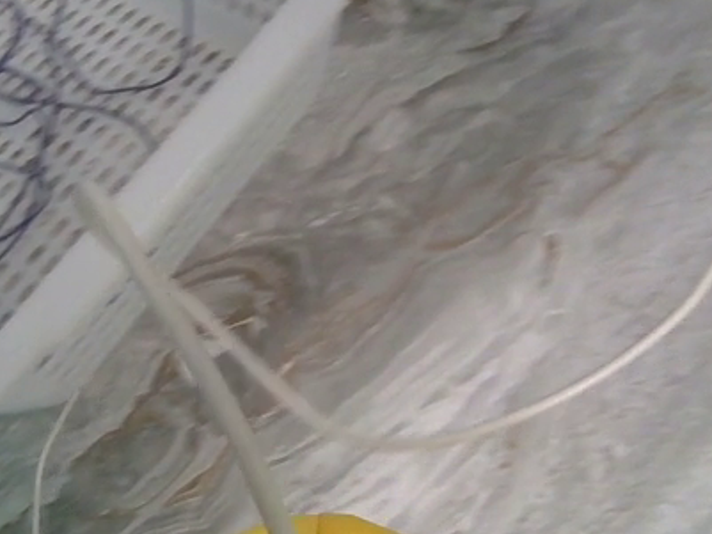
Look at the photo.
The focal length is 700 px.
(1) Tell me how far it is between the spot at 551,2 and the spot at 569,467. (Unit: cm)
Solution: They're about 21.9 cm apart.
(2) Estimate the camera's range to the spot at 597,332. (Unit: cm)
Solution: About 27.5 cm from the camera.
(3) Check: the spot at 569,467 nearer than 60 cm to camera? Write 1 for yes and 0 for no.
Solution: 1
